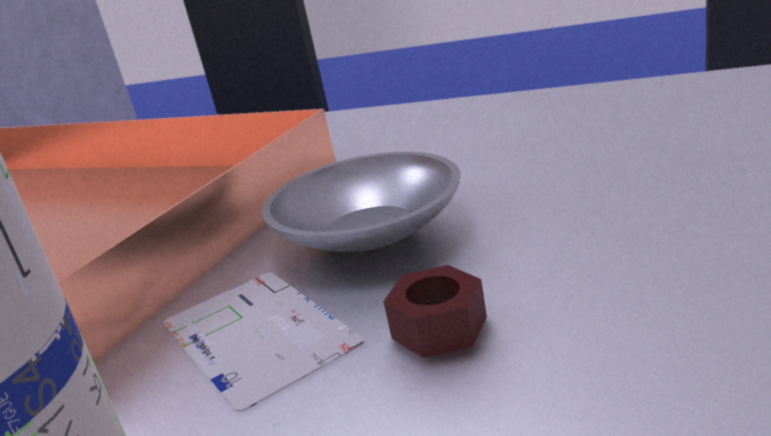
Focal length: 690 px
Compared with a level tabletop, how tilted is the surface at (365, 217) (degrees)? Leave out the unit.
0

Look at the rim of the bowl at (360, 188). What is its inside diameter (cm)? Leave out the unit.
9.1

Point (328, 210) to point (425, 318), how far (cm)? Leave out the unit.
13.8

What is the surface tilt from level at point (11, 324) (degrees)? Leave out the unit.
90

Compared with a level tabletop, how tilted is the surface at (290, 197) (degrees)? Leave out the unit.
55

